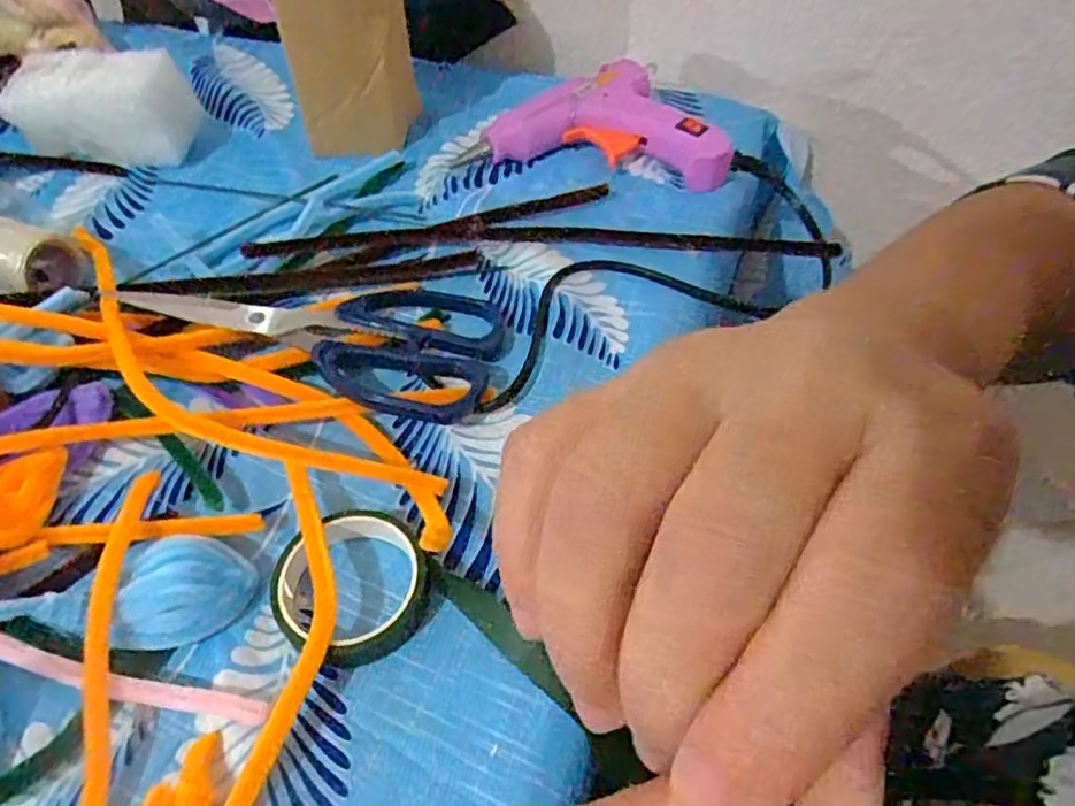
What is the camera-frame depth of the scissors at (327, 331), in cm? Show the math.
Edges: (119, 301), (507, 344)
Physical size across the view ≈ 17.6 cm
Apparent size = √((507 − 119)² + (344 − 301)²) = 390 px
Focal length ≈ 730 px
Distance from the camera = focal length × physical size ÷ apparent size = 730 × 17.6 ÷ 390 = 32.9 cm
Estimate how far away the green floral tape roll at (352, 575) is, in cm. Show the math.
Edges: (270, 589), (430, 589)
Physical size across the view ≈ 5.5 cm
Apparent size = 430 − 270 = 160 px
Distance from the camera = focal length × physical size ÷ apparent size = 730 × 5.5 ÷ 160 = 25.1 cm
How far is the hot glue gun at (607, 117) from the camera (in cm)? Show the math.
Edges: (484, 128), (732, 162)
Physical size across the view ≈ 13.8 cm
Apparent size = √((732 − 484)² + (162 − 128)²) = 250 px
Distance from the camera = focal length × physical size ÷ apparent size = 730 × 13.8 ÷ 250 = 40.3 cm
